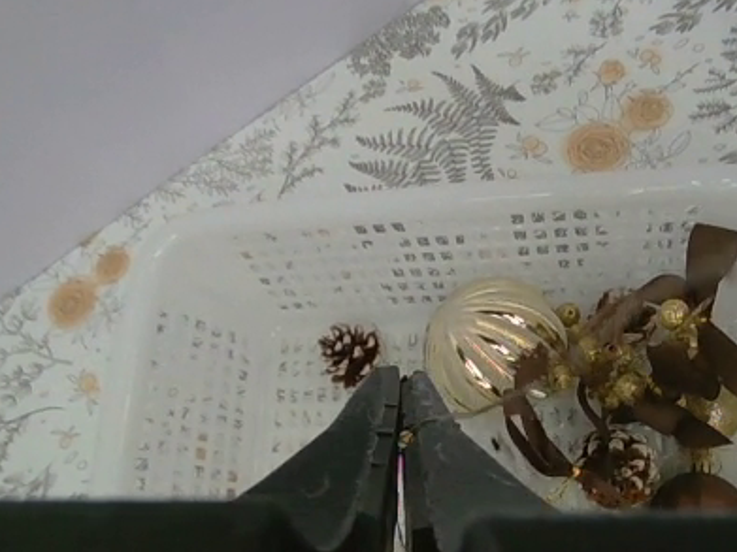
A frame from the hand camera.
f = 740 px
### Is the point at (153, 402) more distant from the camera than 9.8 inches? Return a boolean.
true

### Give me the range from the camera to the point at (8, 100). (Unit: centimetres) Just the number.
44.2

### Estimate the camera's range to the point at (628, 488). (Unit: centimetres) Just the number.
35.8

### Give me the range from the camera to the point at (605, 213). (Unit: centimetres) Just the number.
35.7

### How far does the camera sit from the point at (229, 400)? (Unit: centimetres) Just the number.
45.7

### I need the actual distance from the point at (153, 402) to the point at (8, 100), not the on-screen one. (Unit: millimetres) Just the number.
200

